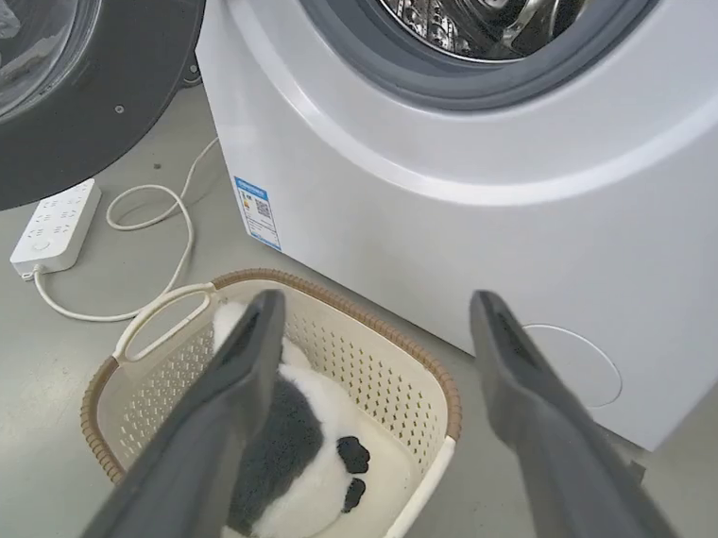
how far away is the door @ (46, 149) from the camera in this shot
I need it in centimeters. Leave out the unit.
42.0
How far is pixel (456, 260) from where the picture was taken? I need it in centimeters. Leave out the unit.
46.6
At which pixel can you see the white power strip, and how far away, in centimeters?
(57, 228), 78.6 centimeters
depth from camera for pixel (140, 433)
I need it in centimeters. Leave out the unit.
43.8
